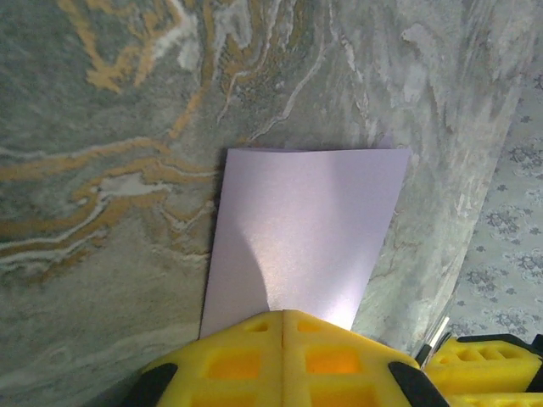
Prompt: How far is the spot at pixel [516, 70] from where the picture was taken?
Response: The spot at pixel [516, 70] sits about 35.1 centimetres away.

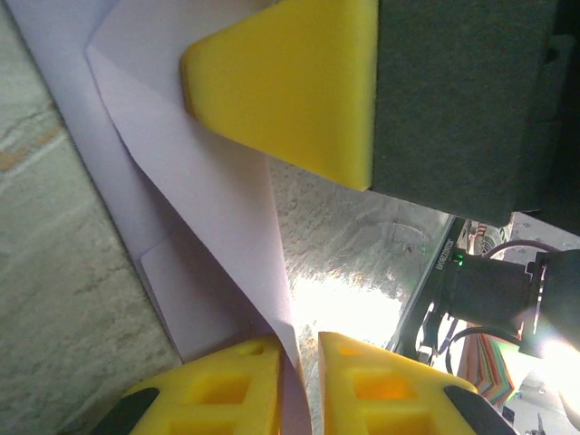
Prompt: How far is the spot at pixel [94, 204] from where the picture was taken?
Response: The spot at pixel [94, 204] sits about 6.4 centimetres away.

